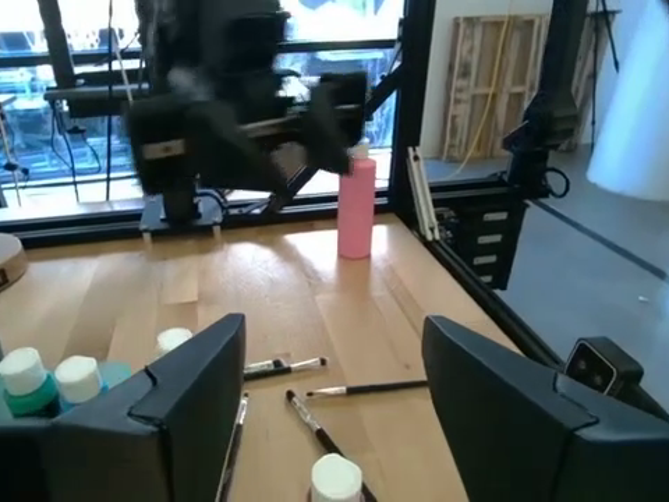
Determine the axial distance between the fingertips and the thin dark brush handle near (x=378, y=388). (Unit: cm) -> 25.6 centimeters
Should the end effector go left or right so it's aligned with the thin dark brush handle near (x=378, y=388)? -> right
